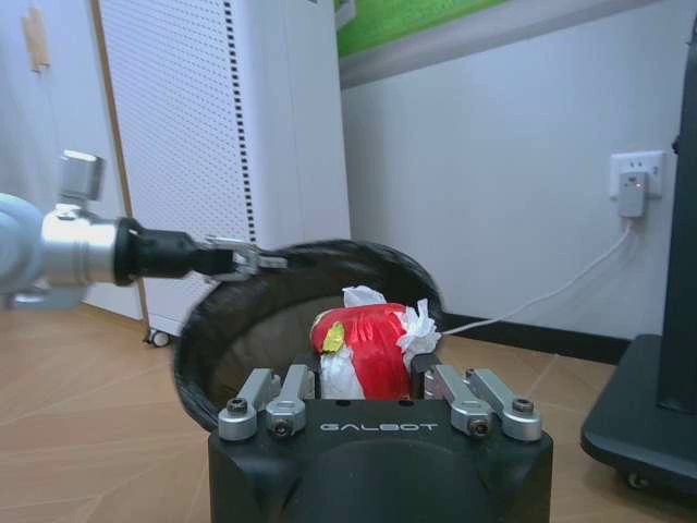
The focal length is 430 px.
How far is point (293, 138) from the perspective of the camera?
0.852 meters

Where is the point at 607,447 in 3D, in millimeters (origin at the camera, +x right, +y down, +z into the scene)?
(316, 218, 507)

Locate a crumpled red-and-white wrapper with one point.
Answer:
[370, 349]

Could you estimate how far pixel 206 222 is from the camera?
924 mm

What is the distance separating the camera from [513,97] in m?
0.913

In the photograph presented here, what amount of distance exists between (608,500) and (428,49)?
37.58 inches

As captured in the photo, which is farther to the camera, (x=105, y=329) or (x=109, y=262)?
(x=105, y=329)

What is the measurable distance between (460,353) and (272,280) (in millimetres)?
694

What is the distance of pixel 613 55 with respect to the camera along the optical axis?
78.6 cm

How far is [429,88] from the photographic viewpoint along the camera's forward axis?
3.395ft

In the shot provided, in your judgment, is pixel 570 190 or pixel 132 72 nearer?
pixel 570 190

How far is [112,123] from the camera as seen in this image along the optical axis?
43.83 inches

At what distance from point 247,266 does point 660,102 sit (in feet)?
2.602

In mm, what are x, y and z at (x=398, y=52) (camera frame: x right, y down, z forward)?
(138, -535, 1069)

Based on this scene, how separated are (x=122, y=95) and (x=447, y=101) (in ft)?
2.644

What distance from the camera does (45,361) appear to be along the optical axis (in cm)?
115.9

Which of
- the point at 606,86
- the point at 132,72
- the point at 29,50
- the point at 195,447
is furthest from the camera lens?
the point at 29,50

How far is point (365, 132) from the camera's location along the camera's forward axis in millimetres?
1179
